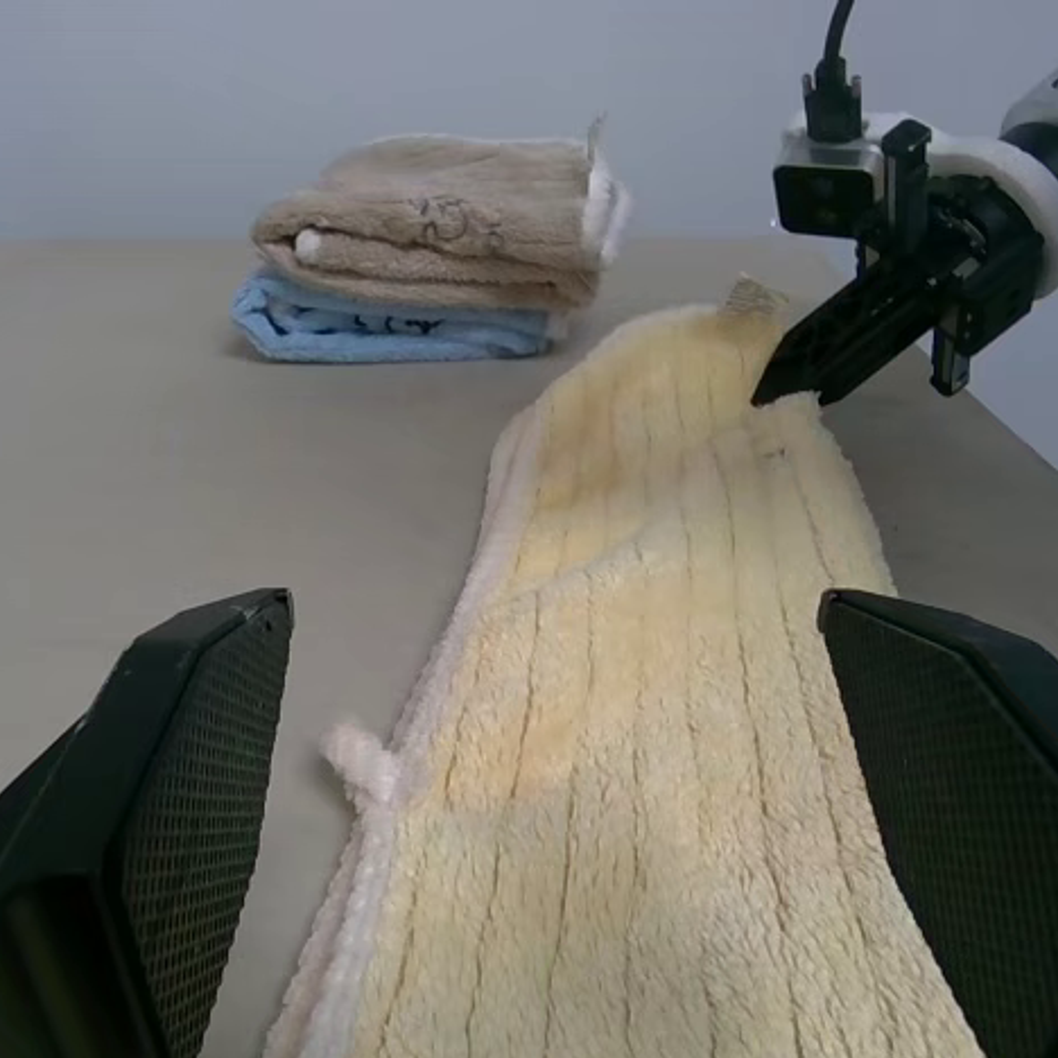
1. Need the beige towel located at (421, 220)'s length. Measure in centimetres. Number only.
15.4
